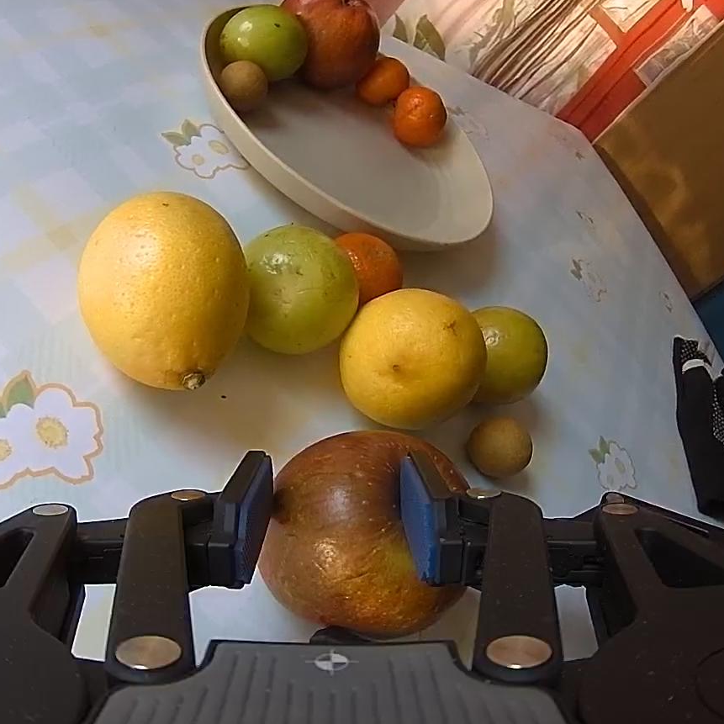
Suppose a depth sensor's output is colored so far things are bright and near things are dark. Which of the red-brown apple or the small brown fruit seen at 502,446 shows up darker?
The red-brown apple
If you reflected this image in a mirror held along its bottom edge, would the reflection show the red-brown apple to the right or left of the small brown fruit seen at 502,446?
Left
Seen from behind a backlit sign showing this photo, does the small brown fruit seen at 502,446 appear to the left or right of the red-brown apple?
Left
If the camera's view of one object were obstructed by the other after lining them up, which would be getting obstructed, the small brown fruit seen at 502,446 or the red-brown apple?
The small brown fruit
